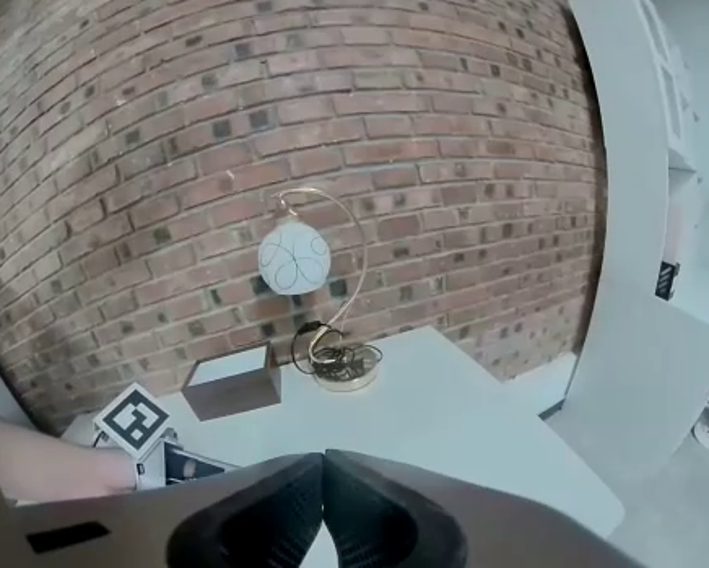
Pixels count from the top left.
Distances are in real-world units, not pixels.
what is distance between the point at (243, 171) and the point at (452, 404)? Approximately 62.7 centimeters.
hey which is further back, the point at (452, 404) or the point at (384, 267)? The point at (384, 267).
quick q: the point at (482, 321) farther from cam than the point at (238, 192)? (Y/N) Y.
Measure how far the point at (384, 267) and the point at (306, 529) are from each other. Approximately 58.5 centimeters.
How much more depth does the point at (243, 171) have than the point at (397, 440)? Approximately 13.3 centimeters.
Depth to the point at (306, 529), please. Approximately 6.7 centimeters.
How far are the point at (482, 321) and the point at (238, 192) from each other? Approximately 78.7 centimeters.
